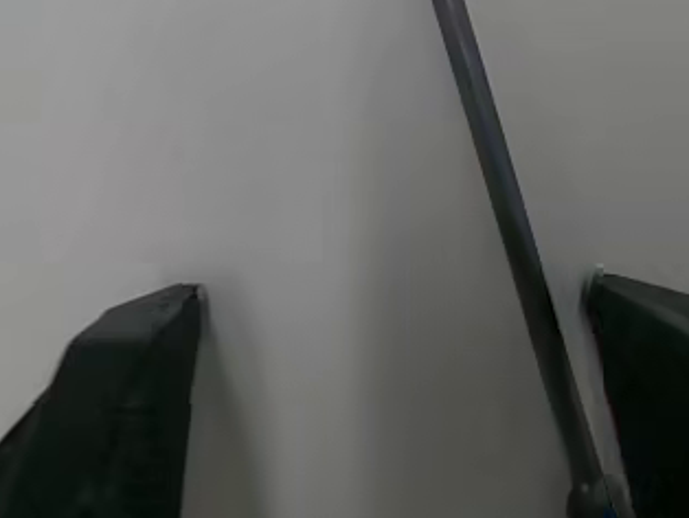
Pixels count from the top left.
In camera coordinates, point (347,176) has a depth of 10 cm.
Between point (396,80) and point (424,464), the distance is 5 cm.
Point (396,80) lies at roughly 10 cm from the camera.
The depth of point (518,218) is 10 cm.
